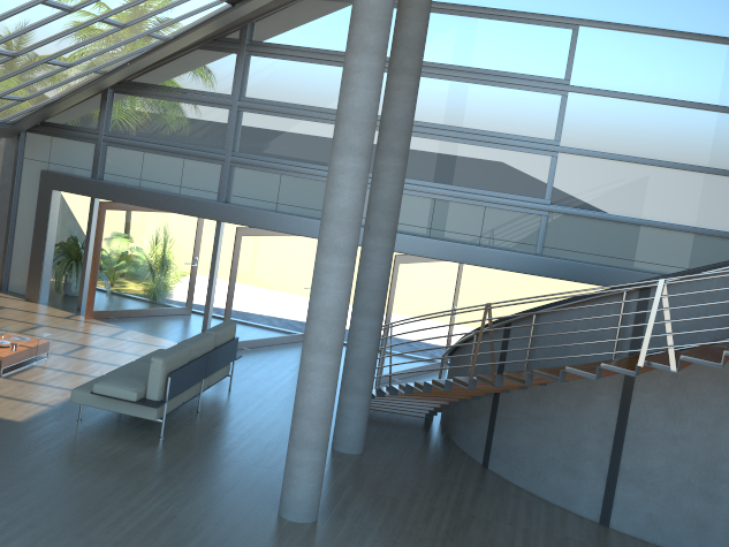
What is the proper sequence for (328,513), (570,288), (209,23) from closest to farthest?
(328,513), (209,23), (570,288)

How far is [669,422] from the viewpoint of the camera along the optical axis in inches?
416

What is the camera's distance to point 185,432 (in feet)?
38.6

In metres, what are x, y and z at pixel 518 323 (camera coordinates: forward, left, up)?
(11.90, -1.76, -0.56)

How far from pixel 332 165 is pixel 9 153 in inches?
406

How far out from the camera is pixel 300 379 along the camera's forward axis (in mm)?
9594

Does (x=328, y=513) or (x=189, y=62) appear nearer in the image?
(x=328, y=513)

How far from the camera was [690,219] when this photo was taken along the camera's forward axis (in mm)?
15182

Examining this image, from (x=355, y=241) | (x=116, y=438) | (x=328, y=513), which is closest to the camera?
(x=355, y=241)

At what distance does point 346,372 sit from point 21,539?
14.8ft

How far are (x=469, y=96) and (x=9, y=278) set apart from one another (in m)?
8.73

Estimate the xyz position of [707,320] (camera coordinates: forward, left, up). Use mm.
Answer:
(10316, -3361, -454)

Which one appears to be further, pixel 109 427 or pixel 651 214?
pixel 651 214

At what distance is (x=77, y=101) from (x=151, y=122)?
1313mm

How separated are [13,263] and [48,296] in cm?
86

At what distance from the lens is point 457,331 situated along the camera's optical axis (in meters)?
20.8

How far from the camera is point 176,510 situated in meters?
9.47

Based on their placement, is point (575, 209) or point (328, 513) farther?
point (575, 209)

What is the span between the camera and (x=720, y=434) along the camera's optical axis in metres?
10.3

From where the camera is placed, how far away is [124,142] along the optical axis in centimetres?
1664

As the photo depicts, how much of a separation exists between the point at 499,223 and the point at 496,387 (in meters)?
4.93

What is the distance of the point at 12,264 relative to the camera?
17.8 m

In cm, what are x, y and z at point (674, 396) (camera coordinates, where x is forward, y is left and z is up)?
(1052, -309, -122)
